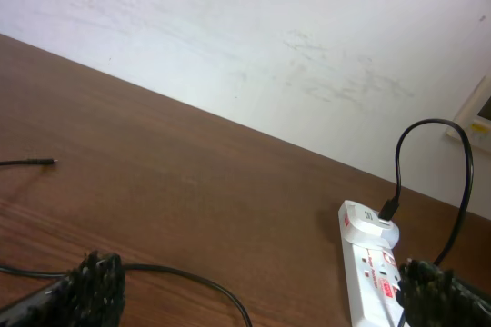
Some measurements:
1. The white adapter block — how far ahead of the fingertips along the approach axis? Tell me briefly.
About 7.1 inches, forward only.
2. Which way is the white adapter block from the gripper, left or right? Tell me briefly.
For the white adapter block, it's right.
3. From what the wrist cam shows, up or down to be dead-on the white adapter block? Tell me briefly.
Down, as the camera sees it.
